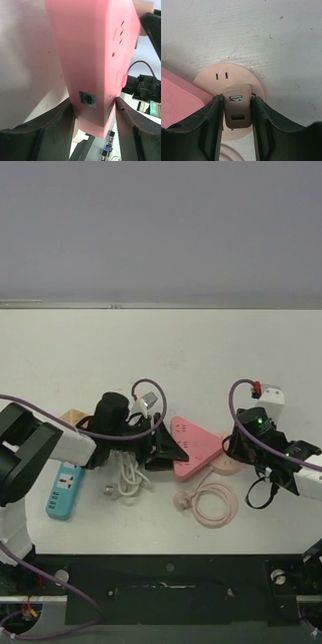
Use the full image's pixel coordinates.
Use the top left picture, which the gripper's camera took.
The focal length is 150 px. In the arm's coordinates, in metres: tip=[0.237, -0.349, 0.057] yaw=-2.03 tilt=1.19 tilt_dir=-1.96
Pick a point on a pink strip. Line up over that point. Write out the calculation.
Pink strip: at (93, 60)
Spot straight below the gripper: (55, 85)
Error right in the picture ≈ -0.027 m, after correcting for the viewing angle (in raw pixels, the point is right of the landing spot)
Error up in the picture ≈ 0.073 m
Picture right, in the arm's axes = (cos(yaw), sin(yaw)) = (cos(-2.03), sin(-2.03)) = (-0.443, -0.896)
Picture up, in the arm's axes = (-sin(yaw), cos(yaw)) = (0.896, -0.443)
Move = error right × picture right + error up × picture up = -0.027 × (-0.443, -0.896) + 0.073 × (0.896, -0.443) = (0.077, -0.008) m
Target = tip + move = (0.237, -0.349) + (0.077, -0.008) = (0.314, -0.357) m
Distance to move = √(0.077² + (-0.008)²) = 0.077 m
Already lined up (within 0.02 m)? 0.077 ≥ 0.02, so no
